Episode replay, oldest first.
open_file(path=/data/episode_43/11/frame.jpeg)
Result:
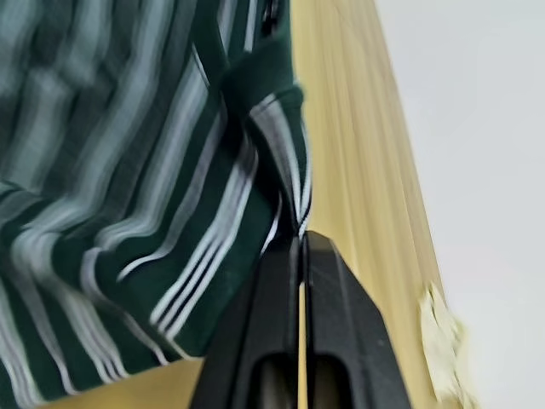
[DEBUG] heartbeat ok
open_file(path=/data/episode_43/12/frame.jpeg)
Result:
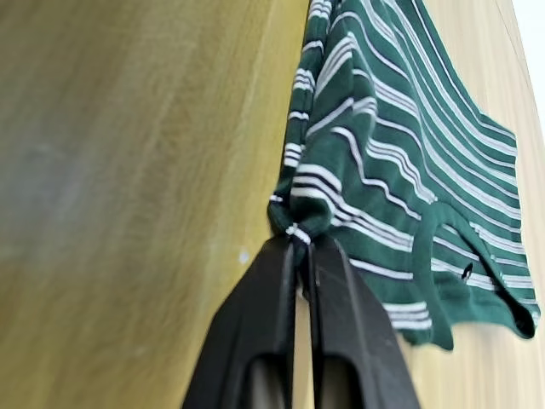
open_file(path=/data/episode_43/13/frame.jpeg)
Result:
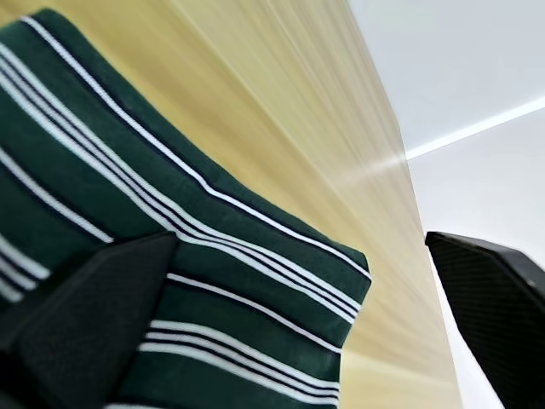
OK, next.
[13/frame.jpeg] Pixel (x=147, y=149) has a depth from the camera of 3.8 inches.
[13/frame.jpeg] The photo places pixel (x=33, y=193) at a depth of 2.8 inches.
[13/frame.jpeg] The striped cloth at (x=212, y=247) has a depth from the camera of 3.7 inches.
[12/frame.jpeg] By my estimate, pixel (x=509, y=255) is 9.8 inches from the camera.
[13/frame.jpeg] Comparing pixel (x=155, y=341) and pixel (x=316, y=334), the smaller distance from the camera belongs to pixel (x=155, y=341).
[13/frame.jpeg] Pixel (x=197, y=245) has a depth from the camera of 3.5 inches.
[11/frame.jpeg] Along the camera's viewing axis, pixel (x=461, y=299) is 23.5 inches out.
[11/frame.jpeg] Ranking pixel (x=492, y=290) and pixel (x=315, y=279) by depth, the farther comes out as pixel (x=492, y=290).
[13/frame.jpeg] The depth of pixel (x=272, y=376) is 3.5 inches.
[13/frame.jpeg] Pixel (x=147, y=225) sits 3.0 inches from the camera.
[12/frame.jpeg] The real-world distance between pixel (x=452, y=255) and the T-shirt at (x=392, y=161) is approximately 3.9 inches.
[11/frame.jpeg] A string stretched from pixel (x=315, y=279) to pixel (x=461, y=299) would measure 27.3 inches.
